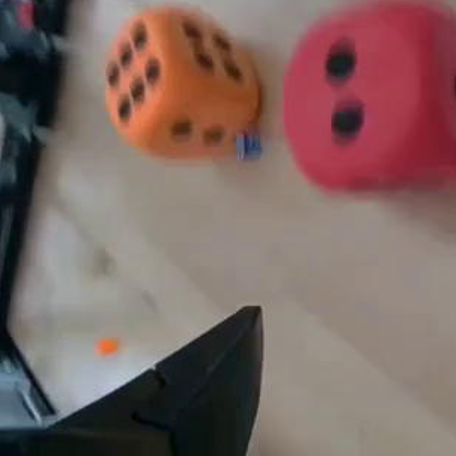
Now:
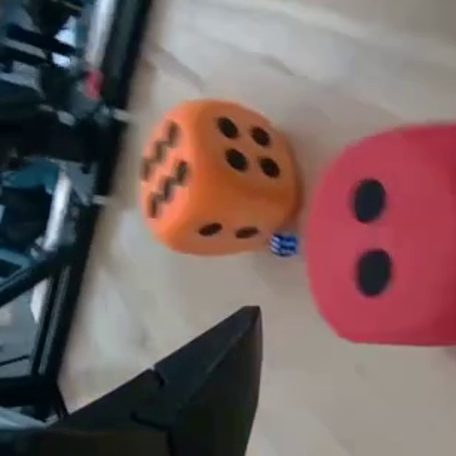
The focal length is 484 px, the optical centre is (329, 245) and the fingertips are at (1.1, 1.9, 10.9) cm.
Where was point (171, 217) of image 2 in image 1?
[144, 115]
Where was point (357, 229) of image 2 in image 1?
[332, 88]
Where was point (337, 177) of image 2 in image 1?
[313, 45]
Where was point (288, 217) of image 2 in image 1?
[252, 119]
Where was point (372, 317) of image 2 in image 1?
[347, 162]
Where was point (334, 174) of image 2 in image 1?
[310, 42]
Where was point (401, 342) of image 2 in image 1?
[376, 182]
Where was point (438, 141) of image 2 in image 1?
[395, 9]
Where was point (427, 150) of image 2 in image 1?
[386, 17]
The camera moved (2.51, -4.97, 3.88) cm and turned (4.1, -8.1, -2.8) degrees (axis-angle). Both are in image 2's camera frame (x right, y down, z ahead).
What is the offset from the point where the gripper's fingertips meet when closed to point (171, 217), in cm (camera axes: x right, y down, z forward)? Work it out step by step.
Same point in image 1: (144, 115)
Lens distortion: small
Corrected for the turn = (144, 115) rotated by (-4.1, 8.1, 2.8) degrees = (226, 149)
Disparity in y = 149 - 217 = -68 px
Pixels from centre = 149 - 245 = -96 px
Depth = (focal length · move down - pixels from centre · move ahead) / disparity = (484 · (-4.97) - (-96) · 3.88) / (-68) = (-2405.48 - (-372.48)) / (-68) = -2033 / (-68) = 29.9 cm
Right of the camera = (x - centre x) · depth / focal length = (171 - 329) · 29.9 / 484 = -9.8 cm
Down from the camera = (y - centre y) · depth / focal length = (217 - 245) · 29.9 / 484 = -1.7 cm
From the fingertips = (right, down, depth) - fingertips = (-9.8, -1.7, 29.9) - (1.1, 1.9, 10.9) = (-10.9, -3.6, 19.0) cm
Is that point where the fingertips would close? no
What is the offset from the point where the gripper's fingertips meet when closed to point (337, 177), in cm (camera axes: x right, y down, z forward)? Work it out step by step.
Same point in image 1: (313, 45)
Lens distortion: small
Corrected for the turn = (313, 45) rotated by (-4.1, 8.1, 2.8) degrees = (390, 84)
Disparity in y = 84 - 177 = -93 px
Pixels from centre = 84 - 245 = -161 px
Depth = (focal length · move down - pixels from centre · move ahead) / disparity = (484 · (-4.97) - (-161) · 3.88) / (-93) = (-2405.48 - (-624.68)) / (-93) = -1780.8 / (-93) = 19.1 cm
Right of the camera = (x - centre x) · depth / focal length = (337 - 329) · 19.1 / 484 = 0.3 cm
Down from the camera = (y - centre y) · depth / focal length = (177 - 245) · 19.1 / 484 = -2.7 cm
From the fingertips = (right, down, depth) - fingertips = (0.3, -2.7, 19.1) - (1.1, 1.9, 10.9) = (-0.8, -4.6, 8.2) cm
Is that point where the fingertips would close? no
